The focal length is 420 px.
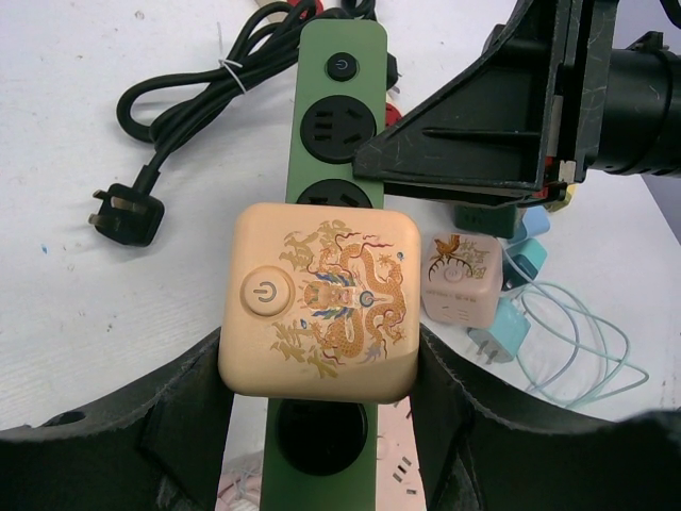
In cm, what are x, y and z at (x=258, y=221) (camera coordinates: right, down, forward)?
(-2.6, -1.1, 11.9)

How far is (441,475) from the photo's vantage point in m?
0.096

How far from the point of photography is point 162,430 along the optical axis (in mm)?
81

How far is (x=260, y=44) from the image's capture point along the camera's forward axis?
34.1cm

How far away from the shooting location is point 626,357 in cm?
45.7

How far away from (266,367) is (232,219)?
22.6 cm

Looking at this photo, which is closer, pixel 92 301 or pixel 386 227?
pixel 386 227

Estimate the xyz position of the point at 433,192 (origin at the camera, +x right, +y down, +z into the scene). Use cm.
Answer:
(4.6, -3.6, 22.4)

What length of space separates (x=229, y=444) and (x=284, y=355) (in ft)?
0.627

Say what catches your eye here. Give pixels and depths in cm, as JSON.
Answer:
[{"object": "green socket strip", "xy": [338, 75], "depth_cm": 19.5}, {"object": "plug", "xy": [319, 301], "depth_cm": 11.4}]

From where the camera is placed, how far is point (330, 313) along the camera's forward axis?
114 mm

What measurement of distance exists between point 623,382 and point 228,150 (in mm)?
470

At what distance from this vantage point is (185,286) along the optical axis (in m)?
0.288

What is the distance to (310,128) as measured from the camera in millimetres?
191

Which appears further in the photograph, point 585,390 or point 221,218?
point 585,390

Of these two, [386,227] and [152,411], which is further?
[386,227]

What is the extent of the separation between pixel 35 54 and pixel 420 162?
0.981 feet

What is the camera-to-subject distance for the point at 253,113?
14.16 inches
